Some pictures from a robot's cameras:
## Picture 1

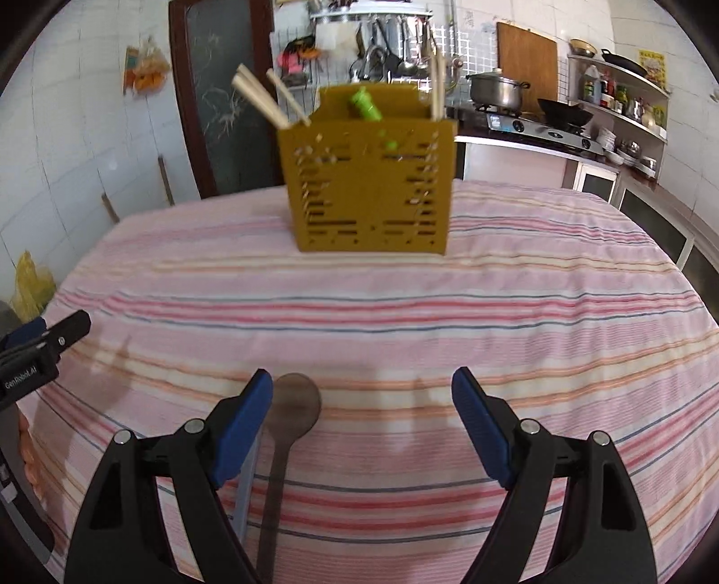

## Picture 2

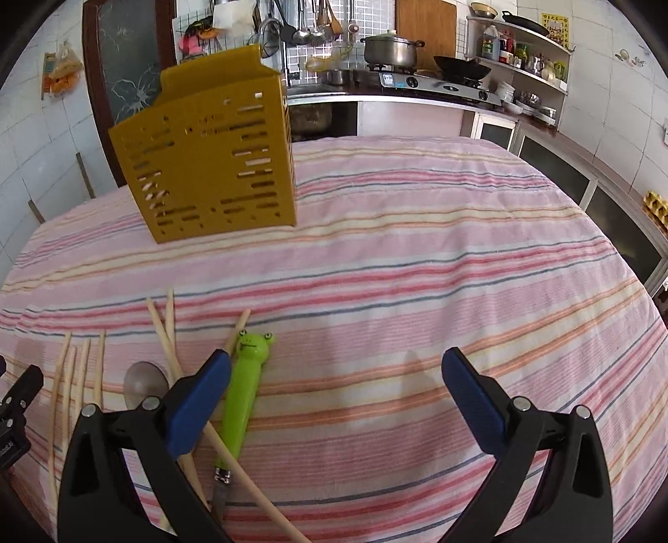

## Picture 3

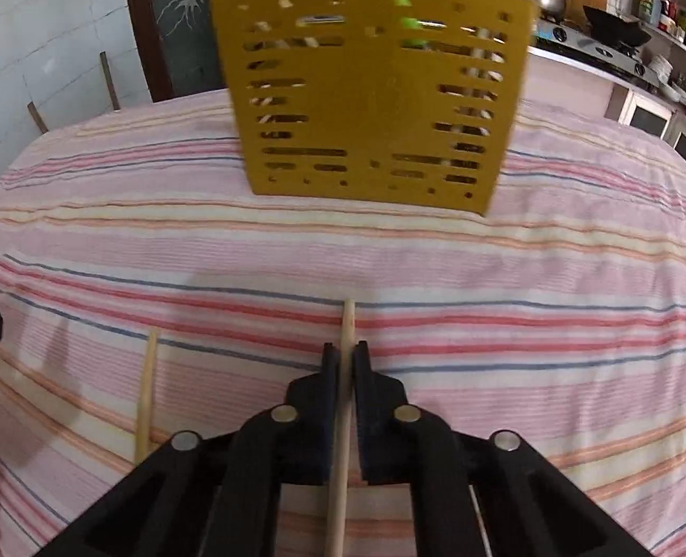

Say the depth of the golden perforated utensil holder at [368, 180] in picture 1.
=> 0.225 metres
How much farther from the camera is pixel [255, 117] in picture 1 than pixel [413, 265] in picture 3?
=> 1.075 metres
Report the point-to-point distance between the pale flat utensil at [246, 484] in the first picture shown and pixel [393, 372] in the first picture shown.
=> 0.112 metres
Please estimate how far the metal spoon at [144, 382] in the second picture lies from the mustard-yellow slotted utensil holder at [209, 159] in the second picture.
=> 0.165 metres
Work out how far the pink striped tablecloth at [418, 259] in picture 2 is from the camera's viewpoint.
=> 0.185 metres
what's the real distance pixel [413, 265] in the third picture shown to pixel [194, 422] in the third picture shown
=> 0.121 metres
